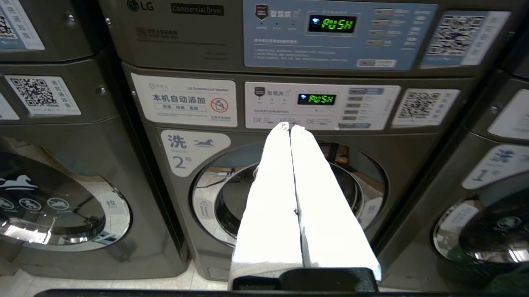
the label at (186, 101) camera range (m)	0.513
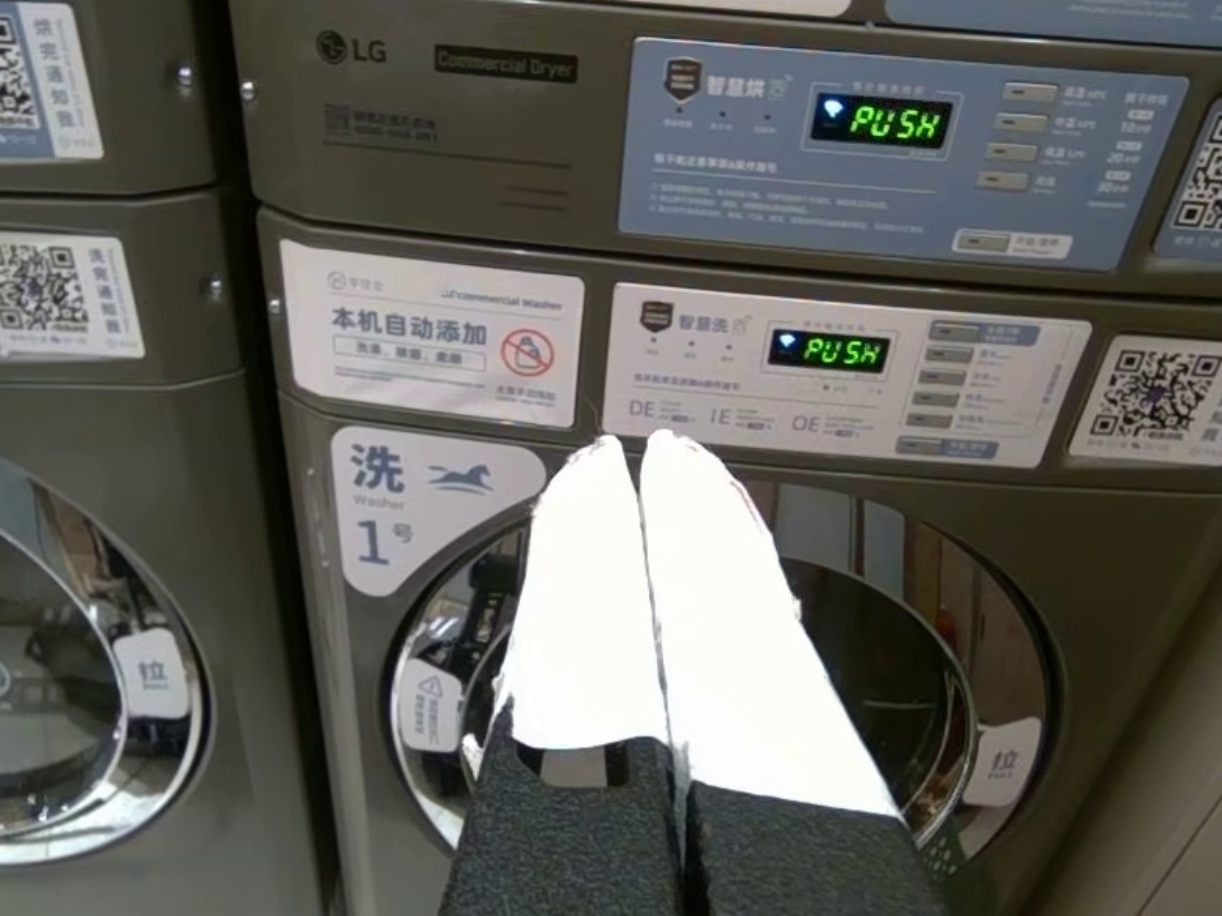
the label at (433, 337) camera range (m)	0.642
